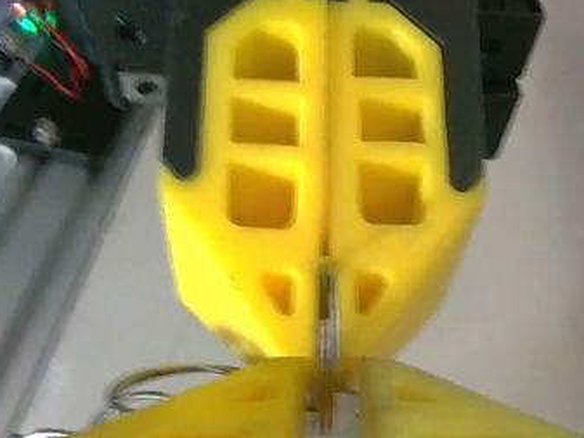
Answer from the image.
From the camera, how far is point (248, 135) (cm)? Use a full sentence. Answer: The camera is separated from point (248, 135) by 11.0 cm.
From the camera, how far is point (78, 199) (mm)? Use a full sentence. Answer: In this image, the depth of point (78, 199) is roughly 363 mm.
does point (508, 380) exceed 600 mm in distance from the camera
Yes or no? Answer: No
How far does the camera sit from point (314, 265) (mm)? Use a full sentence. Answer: The z-distance from the camera to point (314, 265) is 99 mm.
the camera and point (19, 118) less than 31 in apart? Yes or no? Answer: Yes
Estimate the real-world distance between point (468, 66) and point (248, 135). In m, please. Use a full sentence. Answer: The direct distance between point (468, 66) and point (248, 135) works out to 0.039 m.
